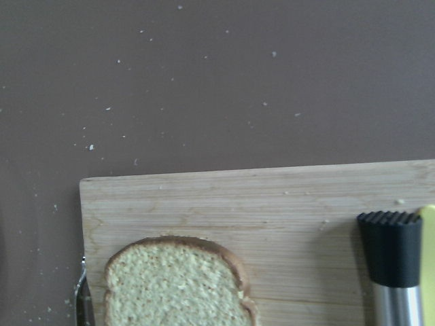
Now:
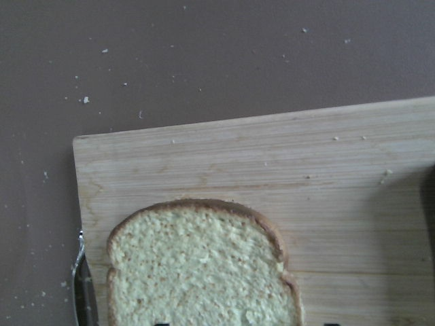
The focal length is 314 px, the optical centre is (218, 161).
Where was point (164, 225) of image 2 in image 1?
[151, 257]
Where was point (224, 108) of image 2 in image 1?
[203, 160]
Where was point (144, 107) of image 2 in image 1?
[139, 156]
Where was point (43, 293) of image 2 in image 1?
[49, 309]
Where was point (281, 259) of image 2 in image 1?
[241, 289]
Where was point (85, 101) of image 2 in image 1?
[91, 148]
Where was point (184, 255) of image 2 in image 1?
[166, 282]
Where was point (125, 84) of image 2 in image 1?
[124, 137]
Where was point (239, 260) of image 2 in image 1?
[209, 288]
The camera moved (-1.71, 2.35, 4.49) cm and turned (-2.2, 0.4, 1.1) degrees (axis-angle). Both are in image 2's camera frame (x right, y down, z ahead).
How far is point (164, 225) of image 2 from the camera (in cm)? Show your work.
Match in image 1: (151, 257)
Lens distortion: small
Without the rotation = (151, 257) rotated by (2.2, -0.4, -1.1) degrees = (151, 245)
Parallax in y = 245 - 225 = 20 px
Pixels from centre = 245 - 161 = 84 px
Depth = (focal length × move down - pixels from centre × move ahead) / parallax = (314 × 2.35 - 84 × 4.49) / 20 = (737.9 - 377.16) / 20 = 360.74 / 20 = 18.0 cm
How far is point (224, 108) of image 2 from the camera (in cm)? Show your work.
Match in image 1: (203, 160)
Lens distortion: small
Without the rotation = (203, 160) rotated by (2.2, -0.4, -1.1) degrees = (201, 148)
Parallax in y = 148 - 108 = 40 px
Pixels from centre = 148 - 161 = -13 px
Depth = (focal length × move down - pixels from centre × move ahead) / parallax = (314 × 2.35 - (-13) × 4.49) / 40 = (737.9 - (-58.37)) / 40 = 796.27 / 40 = 19.9 cm
